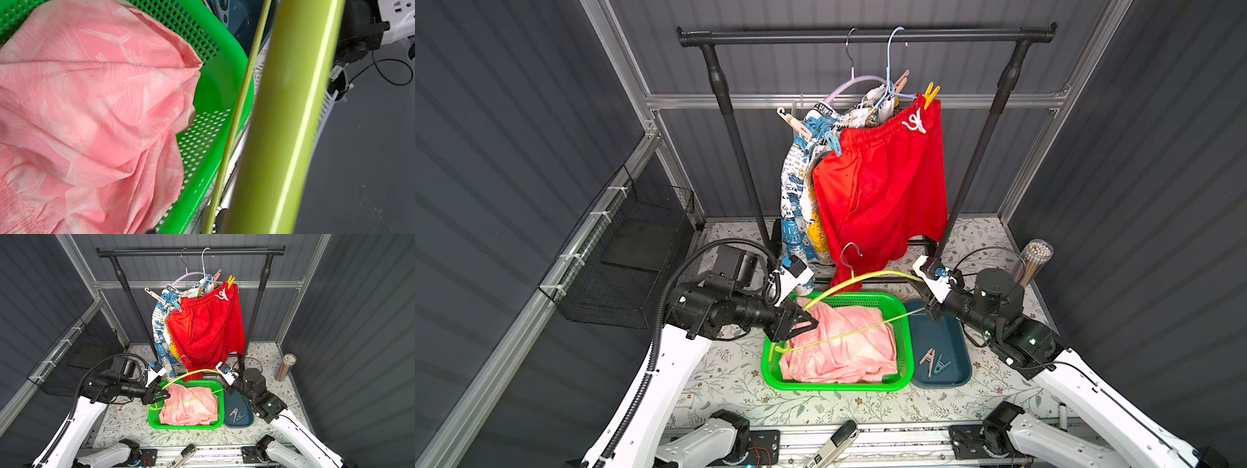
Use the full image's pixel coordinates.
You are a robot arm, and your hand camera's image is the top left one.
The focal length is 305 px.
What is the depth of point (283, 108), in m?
0.06
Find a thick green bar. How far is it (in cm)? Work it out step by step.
Location: (300, 63)
Edges: (264, 67), (326, 82)
Size in the image = sqrt((326 - 264)^2 + (82 - 67)^2) = 64 px
Actual size ≈ 1.2 cm
Depth = focal length * actual size / size in the image = 305 * 1.2 / 64 = 5.7 cm
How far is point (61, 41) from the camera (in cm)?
29.6
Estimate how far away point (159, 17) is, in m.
0.40
